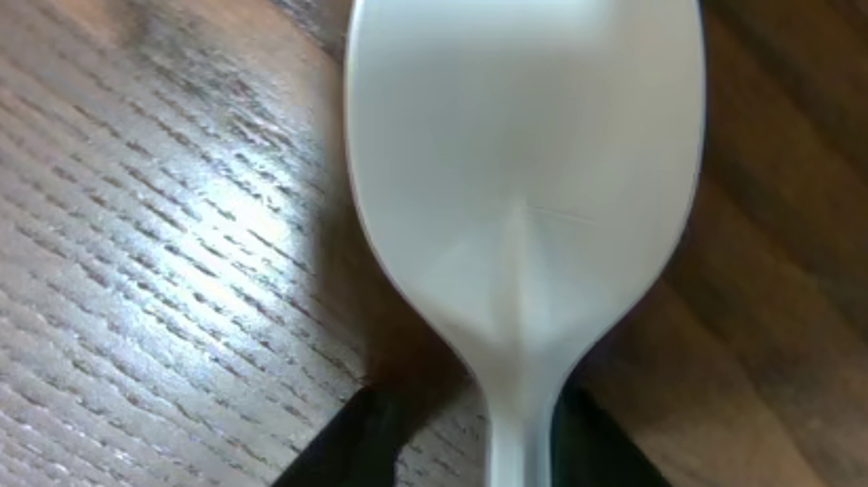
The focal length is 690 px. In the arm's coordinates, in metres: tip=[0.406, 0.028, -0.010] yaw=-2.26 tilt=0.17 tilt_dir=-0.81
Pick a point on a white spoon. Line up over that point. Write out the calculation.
White spoon: at (527, 41)
Spot straight below the gripper: (456, 417)
Offset right in the picture: about 0.007 m
Offset up in the picture: about 0.053 m
Picture right, in the arm's axes = (cos(yaw), sin(yaw)) = (cos(-2.26), sin(-2.26)) = (-0.636, -0.772)
Picture up, in the arm's axes = (-sin(yaw), cos(yaw)) = (0.772, -0.636)
Move = offset right * picture right + offset up * picture up = 0.007 * (-0.636, -0.772) + 0.053 * (0.772, -0.636) = (0.036, -0.039) m
Target = tip + move = (0.406, 0.028) + (0.036, -0.039) = (0.442, -0.011) m
Distance to move = sqrt(0.036^2 + (-0.039)^2) = 0.053 m
Lined up before moving (within 0.02 m)? 0.053 >= 0.02, so no
